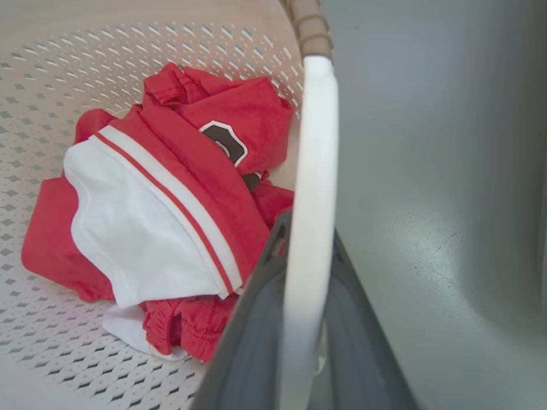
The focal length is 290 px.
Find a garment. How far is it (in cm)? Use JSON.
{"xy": [170, 228], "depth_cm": 16.7}
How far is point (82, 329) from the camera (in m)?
0.192
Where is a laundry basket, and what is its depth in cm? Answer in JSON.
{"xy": [36, 53], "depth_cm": 18.7}
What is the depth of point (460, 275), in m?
0.223
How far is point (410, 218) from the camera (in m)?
0.231
